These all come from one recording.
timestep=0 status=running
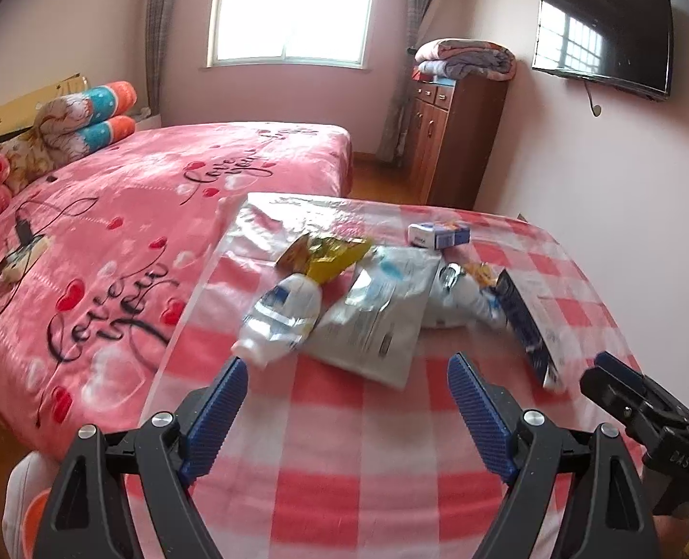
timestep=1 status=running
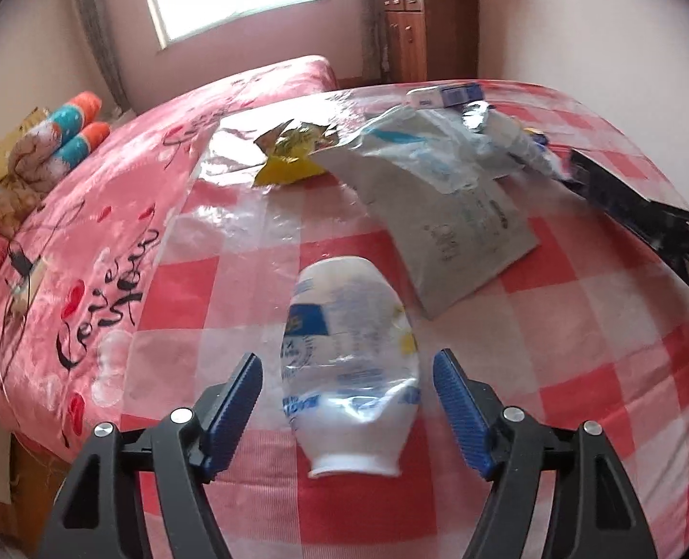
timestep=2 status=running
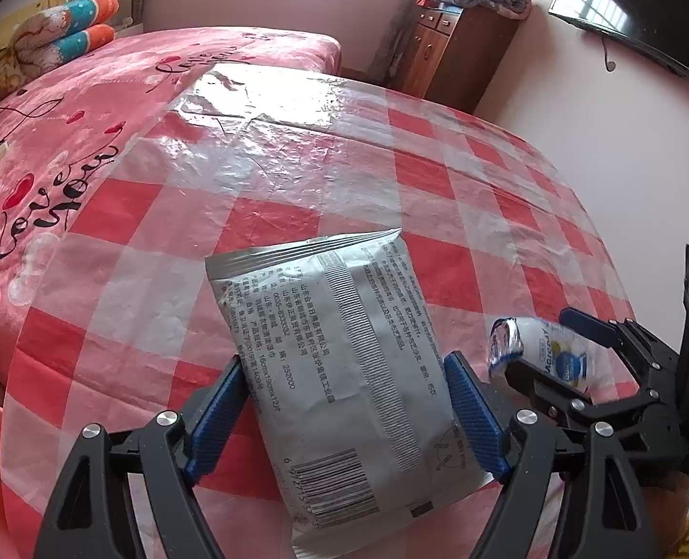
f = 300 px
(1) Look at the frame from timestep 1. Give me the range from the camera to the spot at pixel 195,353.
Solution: 0.145 metres.
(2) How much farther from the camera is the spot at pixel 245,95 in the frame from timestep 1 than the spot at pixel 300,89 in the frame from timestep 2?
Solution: 0.496 metres.
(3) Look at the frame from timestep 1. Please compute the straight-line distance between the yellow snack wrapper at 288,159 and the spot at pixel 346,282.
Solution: 0.134 metres.
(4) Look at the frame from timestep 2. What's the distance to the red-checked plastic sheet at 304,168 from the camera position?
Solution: 0.211 metres.
